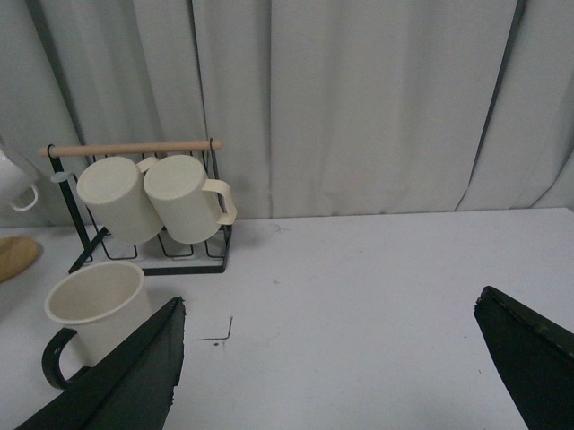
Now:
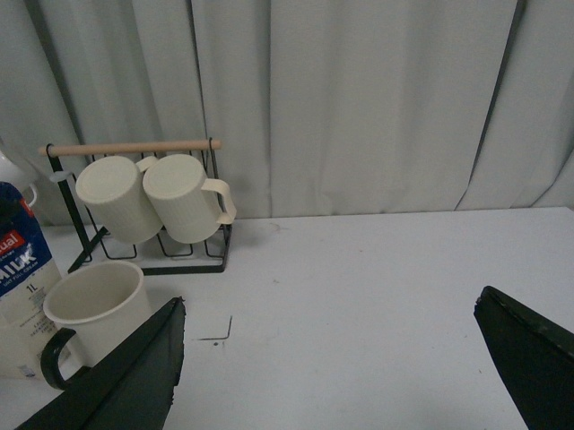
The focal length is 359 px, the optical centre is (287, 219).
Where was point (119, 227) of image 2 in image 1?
[120, 228]
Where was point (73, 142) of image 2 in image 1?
[74, 143]
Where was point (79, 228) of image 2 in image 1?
[80, 229]
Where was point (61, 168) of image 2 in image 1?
[62, 169]
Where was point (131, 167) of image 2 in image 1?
[132, 168]
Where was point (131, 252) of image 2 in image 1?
[132, 252]
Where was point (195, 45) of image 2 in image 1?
[195, 46]
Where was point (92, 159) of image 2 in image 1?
[93, 160]
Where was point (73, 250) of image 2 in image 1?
[73, 250]
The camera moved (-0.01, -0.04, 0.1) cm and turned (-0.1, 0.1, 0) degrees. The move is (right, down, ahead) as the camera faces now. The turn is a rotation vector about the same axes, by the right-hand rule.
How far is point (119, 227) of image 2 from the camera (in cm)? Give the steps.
Match in image 1: (120, 228)
Lens distortion: small
With the camera's turn undone = (120, 228) rotated by (0.1, -0.1, 0) degrees = (119, 227)
Disparity in x = 119 - 119 = 0 px, too small to triangulate
Depth: about 45.3 cm
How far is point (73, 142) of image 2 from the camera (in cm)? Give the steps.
Match in image 1: (74, 143)
Lens distortion: small
With the camera's turn undone = (74, 143) rotated by (0.1, -0.1, 0) degrees = (73, 142)
Disparity in x = 73 - 73 = 0 px, too small to triangulate
Depth: about 54.4 cm
